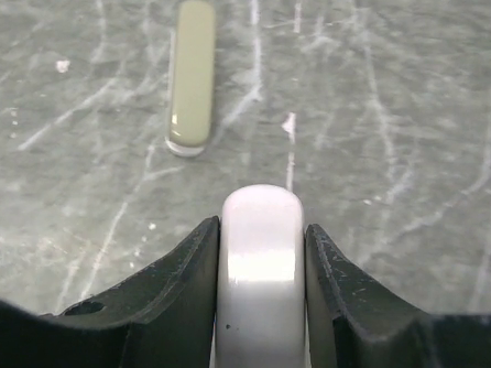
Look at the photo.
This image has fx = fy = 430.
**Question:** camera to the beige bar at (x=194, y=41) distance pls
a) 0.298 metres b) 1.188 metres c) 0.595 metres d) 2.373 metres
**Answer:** a

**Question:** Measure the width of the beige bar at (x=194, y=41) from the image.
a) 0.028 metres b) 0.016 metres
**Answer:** a

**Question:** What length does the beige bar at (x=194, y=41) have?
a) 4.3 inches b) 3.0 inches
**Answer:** a

